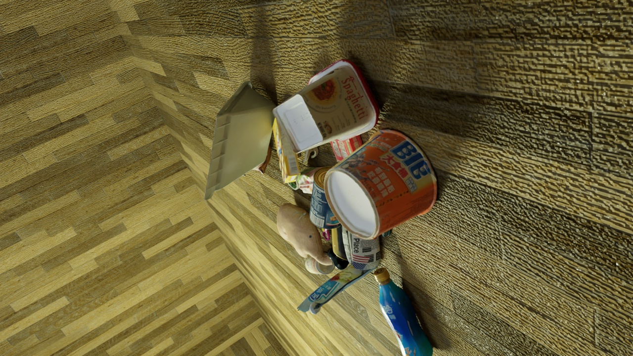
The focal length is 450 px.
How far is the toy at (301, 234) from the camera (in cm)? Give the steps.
Endpoints: (288, 203), (325, 265)
True size ≈ 19.7 cm
Size in pixels = sqrt((325 - 288)^2 + (265 - 203)^2) = 72 px
Depth = focal length * true size / size in pixels = 450 * 19.7 / 72 = 123.1 cm
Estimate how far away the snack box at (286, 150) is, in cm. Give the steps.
Endpoints: (275, 118), (290, 183)
True size ≈ 15.2 cm
Size in pixels = sqrt((290 - 275)^2 + (183 - 118)^2) = 67 px
Depth = focal length * true size / size in pixels = 450 * 15.2 / 67 = 102.1 cm
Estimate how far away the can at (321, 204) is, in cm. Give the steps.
Endpoints: (318, 168), (328, 229)
True size ≈ 12.6 cm
Size in pixels = sqrt((328 - 318)^2 + (229 - 168)^2) = 62 px
Depth = focal length * true size / size in pixels = 450 * 12.6 / 62 = 91.5 cm
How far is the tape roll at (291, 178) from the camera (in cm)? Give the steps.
Endpoints: (280, 166), (297, 189)
True size ≈ 7.5 cm
Size in pixels = sqrt((297 - 280)^2 + (189 - 166)^2) = 29 px
Depth = focal length * true size / size in pixels = 450 * 7.5 / 29 = 116.4 cm
